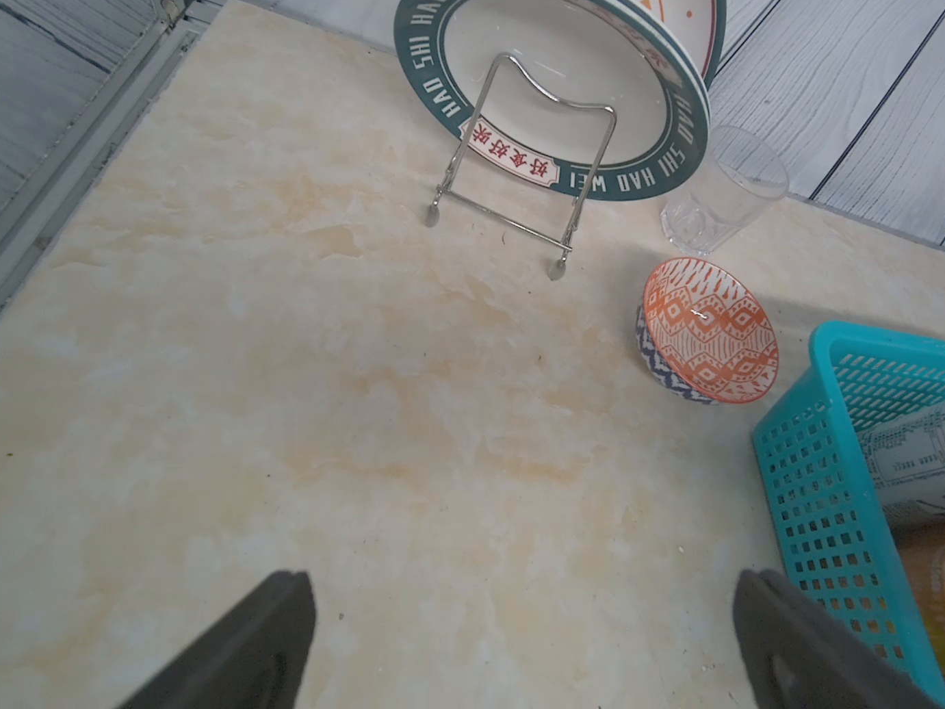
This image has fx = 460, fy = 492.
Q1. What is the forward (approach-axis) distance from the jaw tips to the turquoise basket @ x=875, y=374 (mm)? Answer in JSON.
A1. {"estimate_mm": 231}

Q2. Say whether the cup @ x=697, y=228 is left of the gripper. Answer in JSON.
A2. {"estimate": false}

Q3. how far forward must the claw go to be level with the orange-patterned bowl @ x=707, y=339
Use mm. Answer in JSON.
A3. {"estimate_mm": 275}

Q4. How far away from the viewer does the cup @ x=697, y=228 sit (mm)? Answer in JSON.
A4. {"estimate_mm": 423}

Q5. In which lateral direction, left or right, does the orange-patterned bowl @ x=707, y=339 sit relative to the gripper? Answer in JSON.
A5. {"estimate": "right"}

